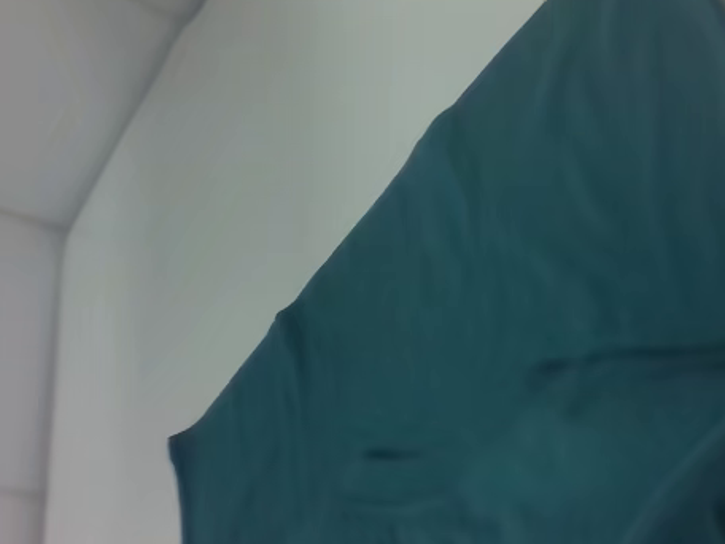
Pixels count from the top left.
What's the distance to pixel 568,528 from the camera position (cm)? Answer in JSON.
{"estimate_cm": 38.7}
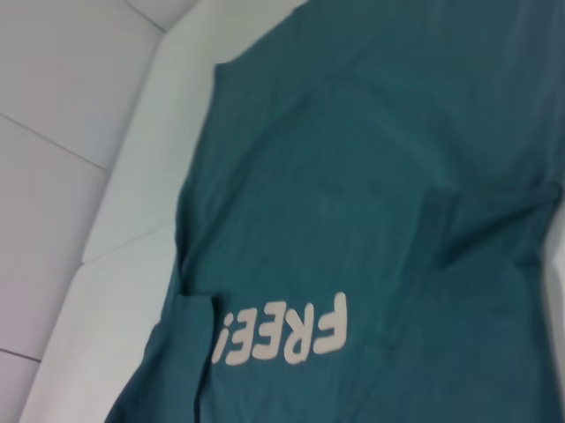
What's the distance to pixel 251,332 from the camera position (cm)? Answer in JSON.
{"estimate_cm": 50.3}
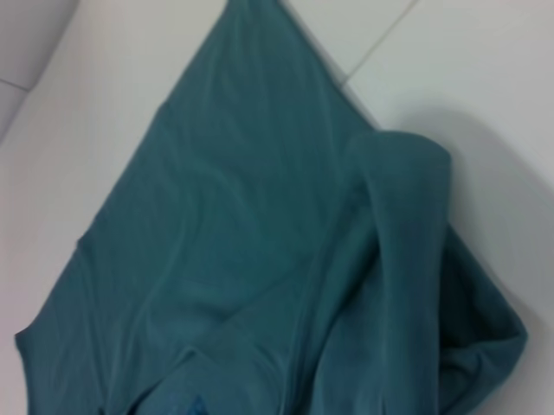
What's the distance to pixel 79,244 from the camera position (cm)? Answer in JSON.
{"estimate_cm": 60.9}
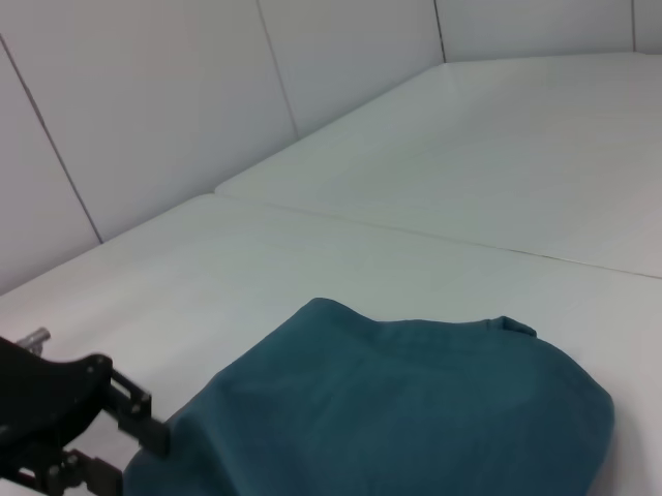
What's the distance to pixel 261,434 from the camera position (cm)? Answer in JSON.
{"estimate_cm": 44.0}
